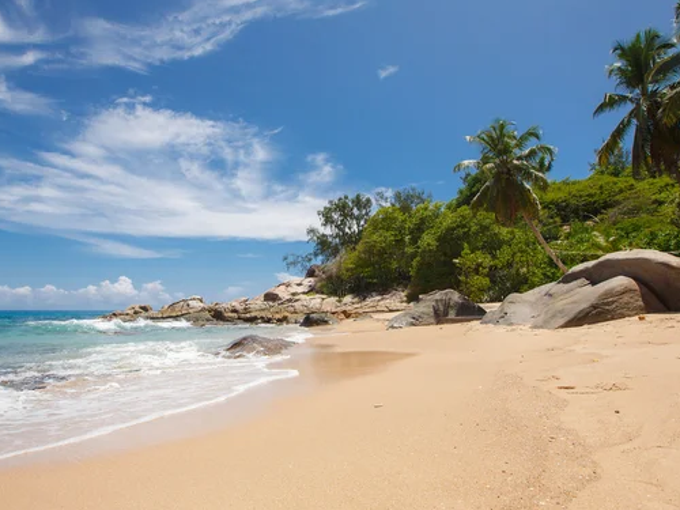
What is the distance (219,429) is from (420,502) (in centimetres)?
292

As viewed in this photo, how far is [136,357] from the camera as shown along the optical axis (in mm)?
13482

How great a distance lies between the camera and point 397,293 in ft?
149

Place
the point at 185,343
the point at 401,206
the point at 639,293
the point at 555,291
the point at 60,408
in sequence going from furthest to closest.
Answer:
the point at 401,206 > the point at 185,343 > the point at 555,291 > the point at 639,293 > the point at 60,408

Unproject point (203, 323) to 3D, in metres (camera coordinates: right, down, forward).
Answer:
(-12.35, 6.17, 38.87)

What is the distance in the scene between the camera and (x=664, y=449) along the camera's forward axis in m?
2.97

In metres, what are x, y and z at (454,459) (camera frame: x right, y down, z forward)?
(0.89, 1.58, 3.30)

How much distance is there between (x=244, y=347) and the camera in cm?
1321

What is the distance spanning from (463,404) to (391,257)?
41706 mm

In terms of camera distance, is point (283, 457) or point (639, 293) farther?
point (639, 293)

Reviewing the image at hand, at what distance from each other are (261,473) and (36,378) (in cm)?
881

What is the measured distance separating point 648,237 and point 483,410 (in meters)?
22.0

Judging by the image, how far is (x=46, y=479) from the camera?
3.67 metres

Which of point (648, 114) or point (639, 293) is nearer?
point (639, 293)

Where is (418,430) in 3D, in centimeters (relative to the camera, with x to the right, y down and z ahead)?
(75, 168, 407)

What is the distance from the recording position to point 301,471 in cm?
336

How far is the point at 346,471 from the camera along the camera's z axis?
328 centimetres

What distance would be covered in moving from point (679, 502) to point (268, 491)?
249 cm

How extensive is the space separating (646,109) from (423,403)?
2255cm

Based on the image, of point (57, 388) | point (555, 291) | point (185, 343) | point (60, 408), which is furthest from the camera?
point (185, 343)

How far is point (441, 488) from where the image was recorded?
9.26 feet

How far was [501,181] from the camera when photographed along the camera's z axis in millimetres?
25191

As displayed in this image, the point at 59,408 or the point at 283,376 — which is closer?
the point at 59,408
